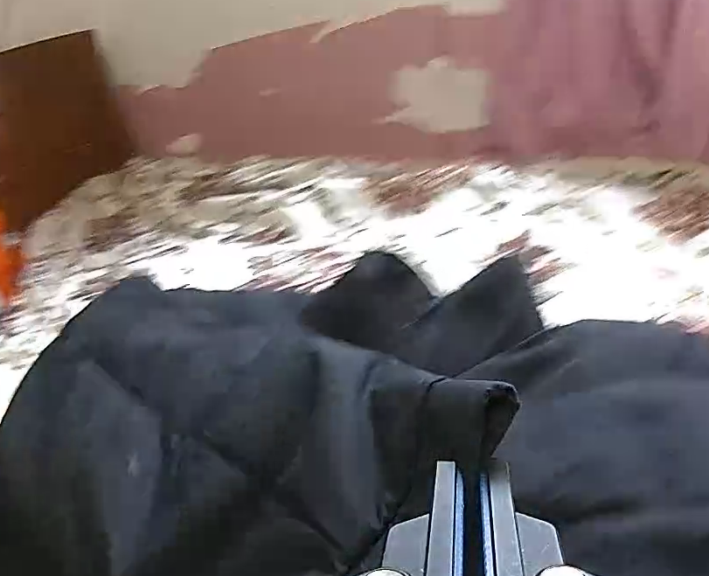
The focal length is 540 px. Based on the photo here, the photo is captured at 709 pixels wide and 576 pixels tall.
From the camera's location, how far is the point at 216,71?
4.497 feet

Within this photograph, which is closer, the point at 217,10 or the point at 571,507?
the point at 571,507

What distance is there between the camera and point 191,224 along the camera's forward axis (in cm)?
104.4

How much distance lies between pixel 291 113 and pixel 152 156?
20.95 inches

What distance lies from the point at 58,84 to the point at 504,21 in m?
1.18

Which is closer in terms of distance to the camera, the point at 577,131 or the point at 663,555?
the point at 663,555

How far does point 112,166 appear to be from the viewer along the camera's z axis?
4.899ft

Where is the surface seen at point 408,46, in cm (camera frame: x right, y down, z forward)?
(10.1, -54.7, 113.6)

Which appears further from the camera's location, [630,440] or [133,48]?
[133,48]

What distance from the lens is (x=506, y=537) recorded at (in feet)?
0.26

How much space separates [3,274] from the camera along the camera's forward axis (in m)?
0.92

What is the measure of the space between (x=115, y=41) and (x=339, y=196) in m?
1.09

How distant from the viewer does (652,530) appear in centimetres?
20.9

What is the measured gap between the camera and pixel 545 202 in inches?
31.51

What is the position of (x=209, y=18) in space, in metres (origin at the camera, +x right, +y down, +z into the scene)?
(-0.422, -0.729, 1.309)

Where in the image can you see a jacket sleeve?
(478, 410)

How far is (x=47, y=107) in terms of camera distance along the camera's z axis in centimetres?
126.0

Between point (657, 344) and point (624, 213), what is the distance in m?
0.49
